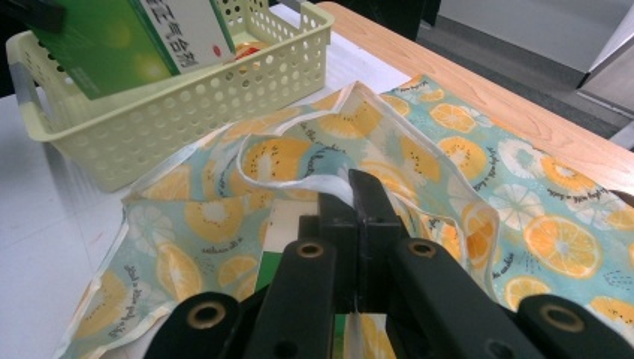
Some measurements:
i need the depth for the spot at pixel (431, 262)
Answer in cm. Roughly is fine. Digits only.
7
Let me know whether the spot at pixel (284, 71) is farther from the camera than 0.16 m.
Yes.
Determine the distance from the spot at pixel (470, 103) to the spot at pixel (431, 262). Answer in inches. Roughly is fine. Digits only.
15
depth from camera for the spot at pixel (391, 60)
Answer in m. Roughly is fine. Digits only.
0.47
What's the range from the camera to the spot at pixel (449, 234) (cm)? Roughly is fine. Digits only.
24
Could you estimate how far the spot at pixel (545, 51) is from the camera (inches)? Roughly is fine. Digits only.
55
